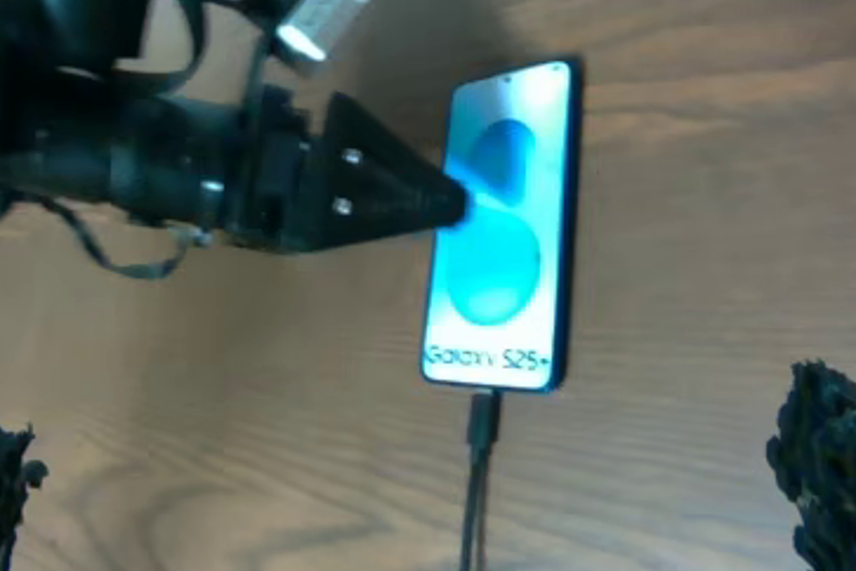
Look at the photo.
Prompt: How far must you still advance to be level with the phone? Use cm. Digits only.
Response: 24.1

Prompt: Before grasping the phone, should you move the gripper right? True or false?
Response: True

